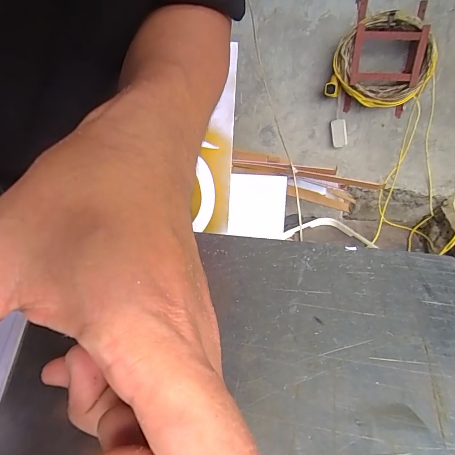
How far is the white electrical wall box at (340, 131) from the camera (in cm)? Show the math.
Edge pixels: (337, 119), (340, 148)
Physical size ~ 12.6 cm
Size in the image = sqrt((340 - 337)**2 + (148 - 119)**2) = 29 px
Focal length ~ 350 px
Depth = focal length * physical size / size in the image = 350 * 12.6 / 29 = 152.1 cm
